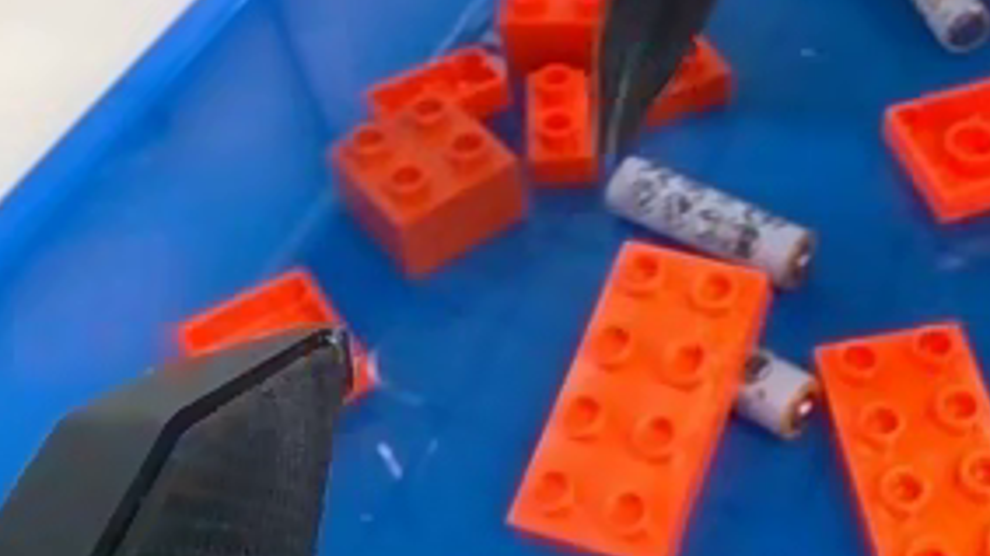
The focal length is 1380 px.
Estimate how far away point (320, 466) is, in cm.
9.3
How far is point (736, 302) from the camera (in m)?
0.254
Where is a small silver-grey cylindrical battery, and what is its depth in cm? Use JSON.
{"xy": [645, 194], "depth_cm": 28.6}
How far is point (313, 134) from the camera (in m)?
0.291
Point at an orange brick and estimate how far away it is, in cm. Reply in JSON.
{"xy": [956, 529], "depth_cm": 23.6}
